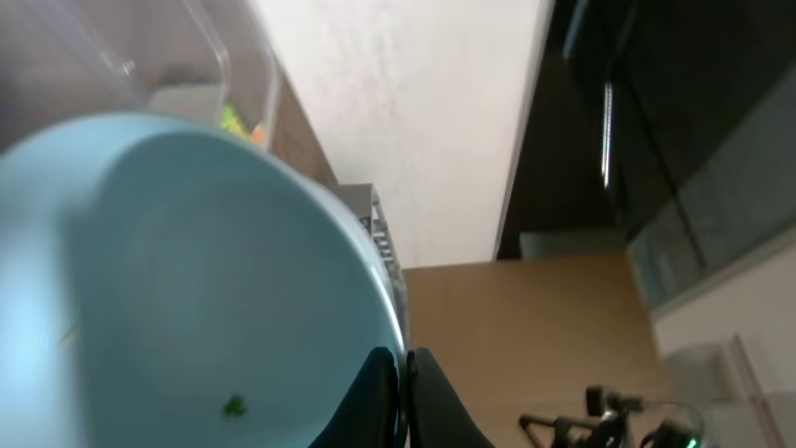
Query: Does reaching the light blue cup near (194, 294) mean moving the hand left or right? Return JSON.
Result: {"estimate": "left"}
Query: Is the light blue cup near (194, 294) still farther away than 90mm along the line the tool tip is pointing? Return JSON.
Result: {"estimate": false}
